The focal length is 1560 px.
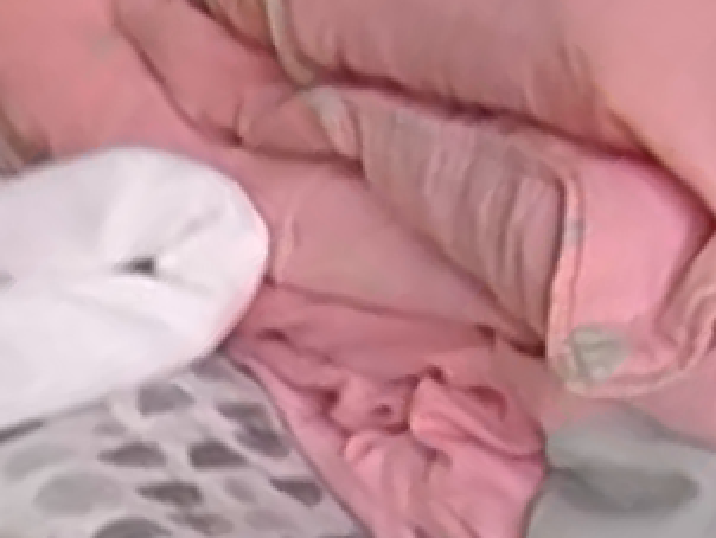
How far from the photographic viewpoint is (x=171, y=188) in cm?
48.0

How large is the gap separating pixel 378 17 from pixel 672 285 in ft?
0.422

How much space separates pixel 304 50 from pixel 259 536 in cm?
14.2

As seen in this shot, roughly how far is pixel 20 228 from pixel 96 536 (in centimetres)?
10.4

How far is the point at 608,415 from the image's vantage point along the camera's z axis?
1.137 feet

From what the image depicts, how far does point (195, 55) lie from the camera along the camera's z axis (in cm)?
56.8

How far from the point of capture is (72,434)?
0.433 meters

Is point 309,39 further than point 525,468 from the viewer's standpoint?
Yes

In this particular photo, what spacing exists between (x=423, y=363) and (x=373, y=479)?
0.123 ft

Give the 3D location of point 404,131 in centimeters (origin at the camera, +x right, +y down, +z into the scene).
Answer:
(1.2, -3.6, 40.8)

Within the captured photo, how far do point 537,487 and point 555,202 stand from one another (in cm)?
8.1

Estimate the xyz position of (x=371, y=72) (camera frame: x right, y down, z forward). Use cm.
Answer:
(0.4, -5.4, 42.7)

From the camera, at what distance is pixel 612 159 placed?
339 mm

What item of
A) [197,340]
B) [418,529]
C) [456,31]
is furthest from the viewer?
[197,340]

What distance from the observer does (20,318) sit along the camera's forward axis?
16.98 inches

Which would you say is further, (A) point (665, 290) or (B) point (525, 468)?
(B) point (525, 468)

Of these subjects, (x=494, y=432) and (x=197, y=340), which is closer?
(x=494, y=432)

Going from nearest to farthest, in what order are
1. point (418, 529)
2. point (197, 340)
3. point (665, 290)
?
point (665, 290), point (418, 529), point (197, 340)

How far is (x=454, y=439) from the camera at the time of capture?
1.281 feet

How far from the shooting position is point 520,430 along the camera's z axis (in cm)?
38.7

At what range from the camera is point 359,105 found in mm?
430

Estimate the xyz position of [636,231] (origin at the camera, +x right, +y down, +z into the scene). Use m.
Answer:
(0.058, -0.008, 0.330)
